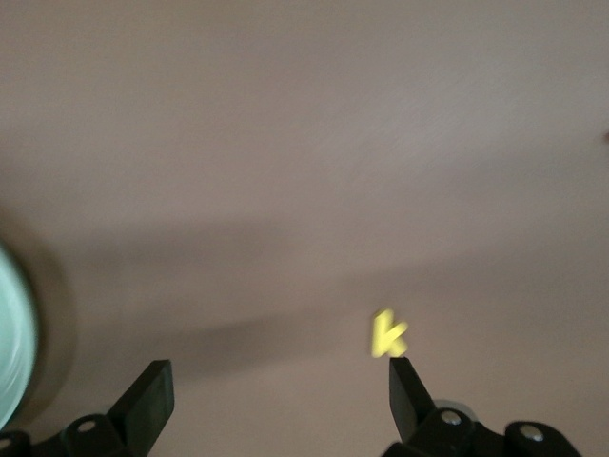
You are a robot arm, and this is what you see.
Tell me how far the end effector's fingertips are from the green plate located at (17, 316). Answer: 21.8 centimeters, roughly.
